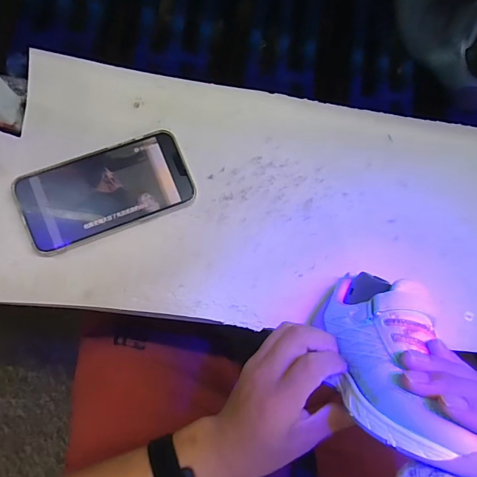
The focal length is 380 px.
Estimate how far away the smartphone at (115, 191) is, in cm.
37.6
